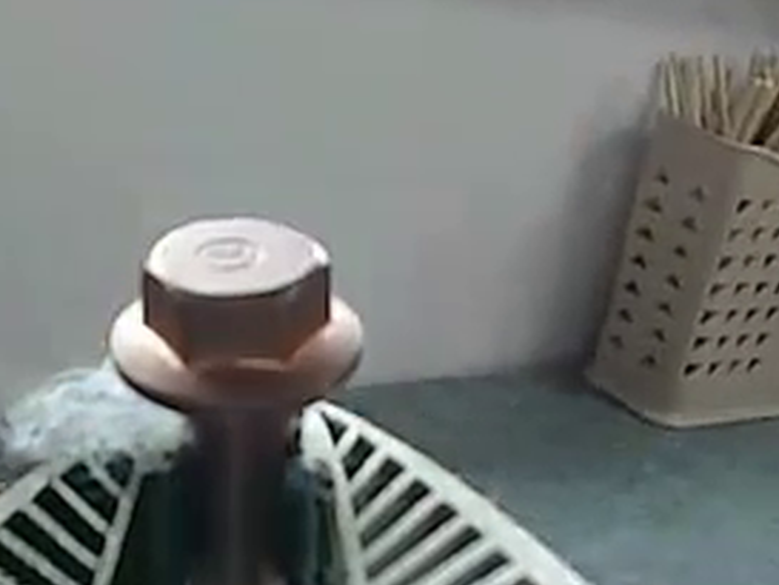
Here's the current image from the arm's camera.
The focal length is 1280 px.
Q1. Does the bare bolt at pixel <232, 289> fit in 4 centimetres of space side to side?
[A] Yes [B] No
A1. A

Q2. Say the depth of the bare bolt at pixel <232, 289>.
[A] 11 centimetres [B] 6 centimetres
A2. A

